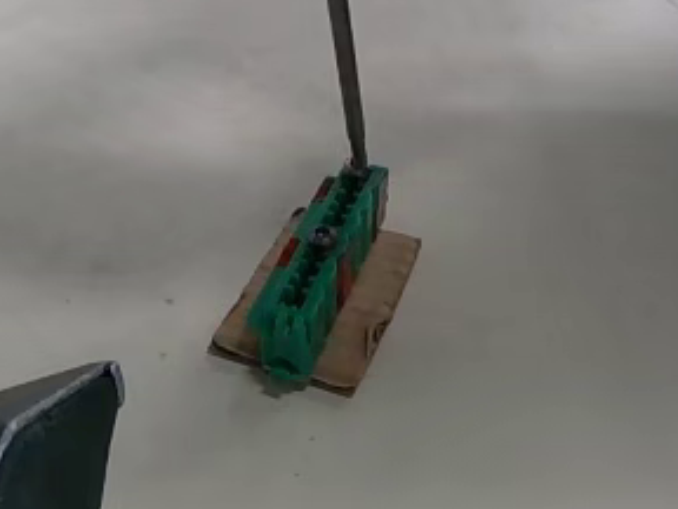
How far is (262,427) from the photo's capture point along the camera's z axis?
0.155 m

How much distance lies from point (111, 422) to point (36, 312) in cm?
8.3

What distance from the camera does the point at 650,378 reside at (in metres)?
0.161

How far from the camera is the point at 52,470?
0.263 ft

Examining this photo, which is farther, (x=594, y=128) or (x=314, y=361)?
(x=594, y=128)

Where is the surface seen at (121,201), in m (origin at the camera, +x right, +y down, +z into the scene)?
(-0.045, -0.011, 0.196)

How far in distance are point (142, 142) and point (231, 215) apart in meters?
0.032

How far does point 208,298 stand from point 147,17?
0.101 m

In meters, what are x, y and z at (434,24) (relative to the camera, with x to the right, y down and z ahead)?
(0.024, -0.058, 0.245)

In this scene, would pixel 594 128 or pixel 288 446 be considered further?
pixel 594 128

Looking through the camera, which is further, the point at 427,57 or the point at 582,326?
the point at 427,57

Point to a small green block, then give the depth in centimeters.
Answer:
(321, 272), 16.1 centimeters

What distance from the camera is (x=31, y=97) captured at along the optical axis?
22.1 cm

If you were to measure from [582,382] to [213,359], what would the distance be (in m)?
0.065

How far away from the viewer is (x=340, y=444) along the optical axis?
152 millimetres

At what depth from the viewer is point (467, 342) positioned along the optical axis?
0.168m

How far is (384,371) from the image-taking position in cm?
16.3

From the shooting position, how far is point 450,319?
172 millimetres
